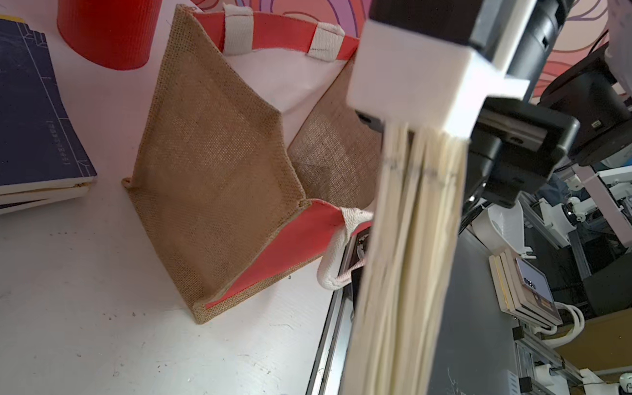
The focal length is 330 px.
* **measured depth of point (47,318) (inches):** 12.5
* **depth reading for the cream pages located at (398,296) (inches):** 2.6
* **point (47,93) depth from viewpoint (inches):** 14.8
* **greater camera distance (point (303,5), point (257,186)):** point (303,5)
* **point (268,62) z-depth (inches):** 14.7
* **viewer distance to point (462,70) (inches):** 3.0
